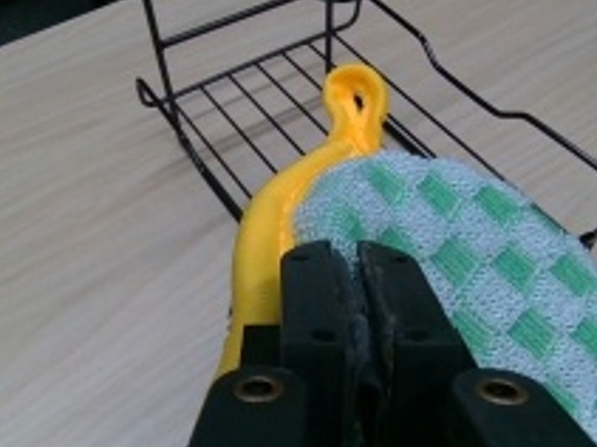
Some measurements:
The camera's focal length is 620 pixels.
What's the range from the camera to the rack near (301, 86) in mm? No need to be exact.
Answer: 394mm
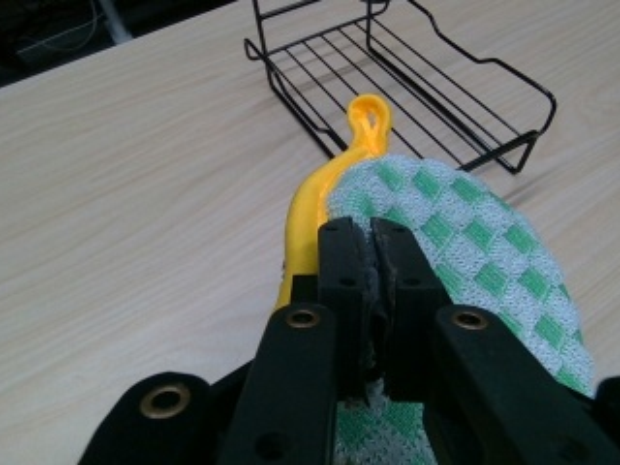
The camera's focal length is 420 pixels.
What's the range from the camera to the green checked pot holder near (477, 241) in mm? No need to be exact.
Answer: 144mm
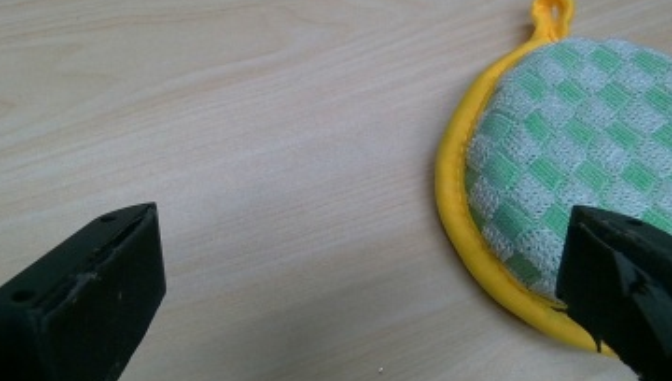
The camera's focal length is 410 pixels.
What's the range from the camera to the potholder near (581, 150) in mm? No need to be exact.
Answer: 140mm
